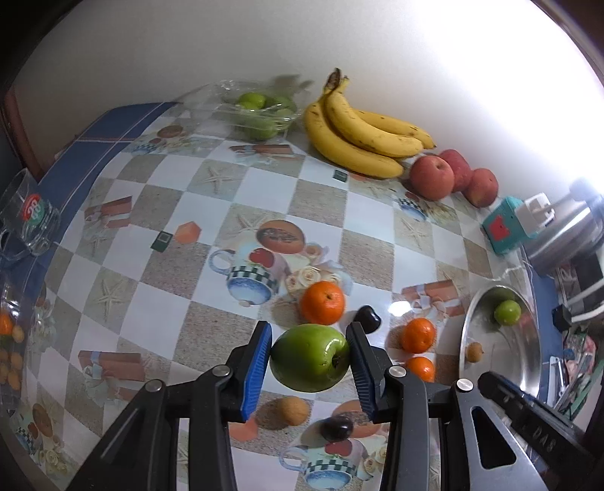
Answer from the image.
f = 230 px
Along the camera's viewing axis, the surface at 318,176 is 11.5 in out.
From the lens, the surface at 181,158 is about 10.6 in away.
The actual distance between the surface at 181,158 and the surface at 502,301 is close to 20.1 in.
